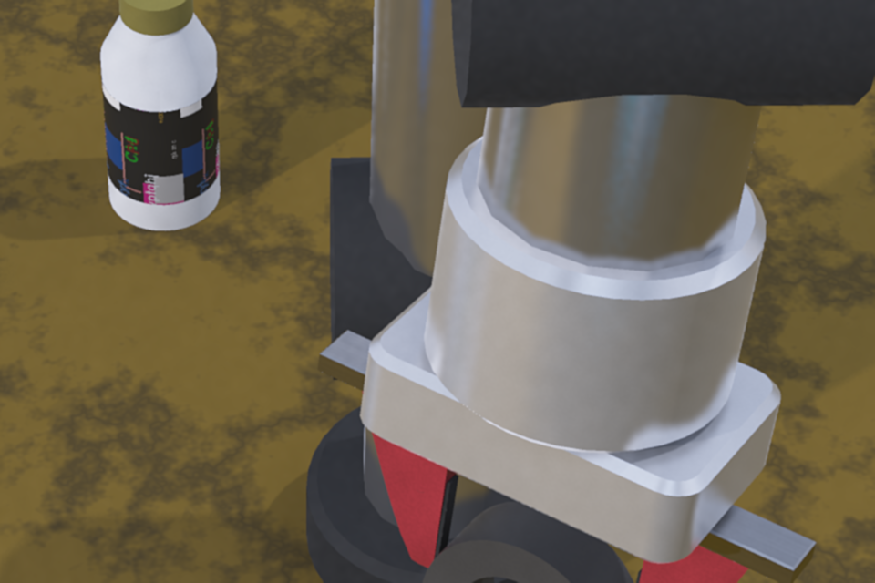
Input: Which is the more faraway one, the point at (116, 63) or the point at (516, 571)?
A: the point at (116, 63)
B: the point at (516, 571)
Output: A: the point at (116, 63)
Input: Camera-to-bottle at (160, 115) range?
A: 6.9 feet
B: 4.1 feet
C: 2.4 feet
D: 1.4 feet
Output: B: 4.1 feet
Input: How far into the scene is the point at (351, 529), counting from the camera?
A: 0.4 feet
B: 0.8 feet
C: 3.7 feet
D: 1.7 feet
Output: C: 3.7 feet
